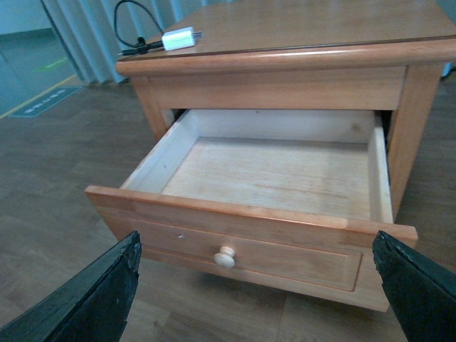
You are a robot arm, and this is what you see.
what is distance of the charger at (177,38) to the camera
No need to be exact. -> Roughly 45 cm from the viewpoint.
what is distance of the drawer at (249,238) to the camera
No need to be exact. -> Roughly 31 cm from the viewpoint.
Do we move right or left to line up with the charger at (177,38)? -> Left, I think.
